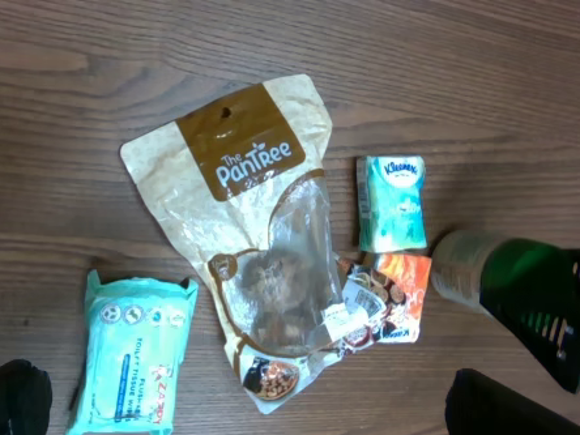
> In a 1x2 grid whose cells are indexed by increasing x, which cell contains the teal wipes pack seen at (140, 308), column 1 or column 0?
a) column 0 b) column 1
a
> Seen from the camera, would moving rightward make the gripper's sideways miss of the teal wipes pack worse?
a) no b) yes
b
